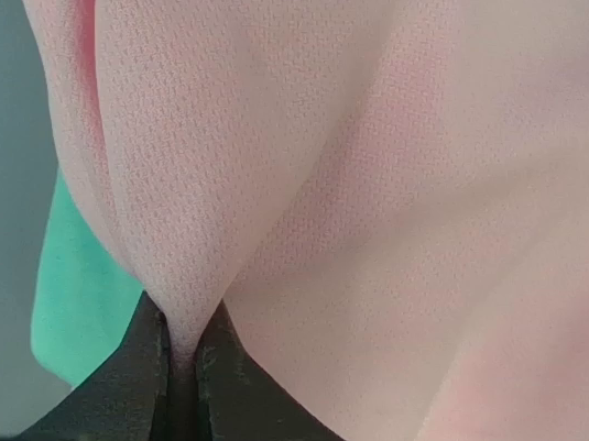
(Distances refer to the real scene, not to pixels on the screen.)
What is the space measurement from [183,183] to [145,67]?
0.020m

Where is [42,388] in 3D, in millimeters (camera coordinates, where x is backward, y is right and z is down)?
(-406, -149, 100)

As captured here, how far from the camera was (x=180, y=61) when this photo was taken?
115 millimetres

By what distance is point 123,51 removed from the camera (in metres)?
0.112

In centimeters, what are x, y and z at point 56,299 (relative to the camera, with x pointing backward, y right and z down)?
(-32.4, -11.2, 3.7)

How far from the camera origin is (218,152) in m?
0.118

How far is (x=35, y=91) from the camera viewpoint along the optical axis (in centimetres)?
39.4

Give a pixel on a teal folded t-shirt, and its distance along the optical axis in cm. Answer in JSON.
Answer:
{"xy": [63, 293], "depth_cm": 32.1}

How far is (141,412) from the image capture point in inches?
3.20

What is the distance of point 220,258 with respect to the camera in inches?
4.69

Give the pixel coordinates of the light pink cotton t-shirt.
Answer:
(467,194)

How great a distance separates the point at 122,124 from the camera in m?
0.113

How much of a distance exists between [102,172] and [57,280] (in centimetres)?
22.5

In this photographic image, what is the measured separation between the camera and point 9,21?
372 mm
